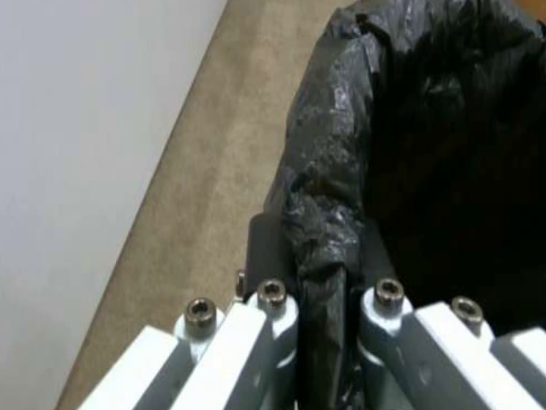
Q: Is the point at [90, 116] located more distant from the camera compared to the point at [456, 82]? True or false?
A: True.
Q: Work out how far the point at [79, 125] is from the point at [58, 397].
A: 29.2 cm.
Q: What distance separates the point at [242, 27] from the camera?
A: 114.3 cm.
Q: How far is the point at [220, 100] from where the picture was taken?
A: 92.7 cm.
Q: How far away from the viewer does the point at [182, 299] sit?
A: 60.8 cm.
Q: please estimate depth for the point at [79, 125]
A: 51.4 cm.
